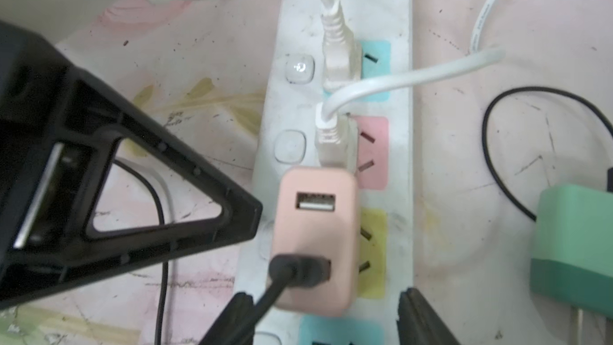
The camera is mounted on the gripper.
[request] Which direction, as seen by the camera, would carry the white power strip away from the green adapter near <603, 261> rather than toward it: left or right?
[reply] left
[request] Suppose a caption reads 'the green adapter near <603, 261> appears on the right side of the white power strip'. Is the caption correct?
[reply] yes
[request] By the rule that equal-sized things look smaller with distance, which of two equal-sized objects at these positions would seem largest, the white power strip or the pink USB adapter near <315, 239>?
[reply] the pink USB adapter
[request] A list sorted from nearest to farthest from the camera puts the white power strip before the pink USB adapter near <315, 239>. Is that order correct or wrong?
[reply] wrong
